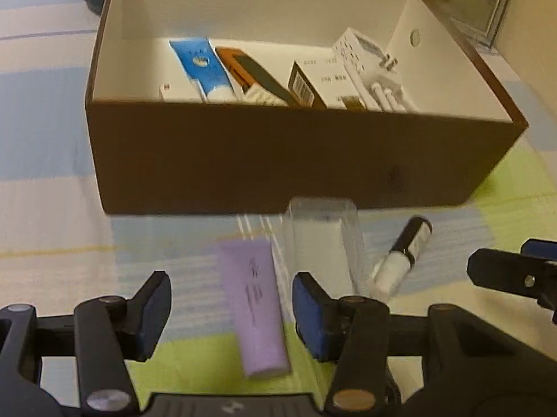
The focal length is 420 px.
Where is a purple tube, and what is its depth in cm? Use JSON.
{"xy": [255, 316], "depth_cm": 26.4}
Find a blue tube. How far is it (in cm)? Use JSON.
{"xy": [202, 70], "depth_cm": 42.1}
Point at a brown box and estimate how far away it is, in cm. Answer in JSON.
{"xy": [277, 165], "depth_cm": 28.7}
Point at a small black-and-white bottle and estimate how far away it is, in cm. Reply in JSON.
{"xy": [404, 258], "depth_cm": 30.7}
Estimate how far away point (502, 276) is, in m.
0.154
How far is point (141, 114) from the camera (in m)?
0.236
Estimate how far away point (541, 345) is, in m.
0.289
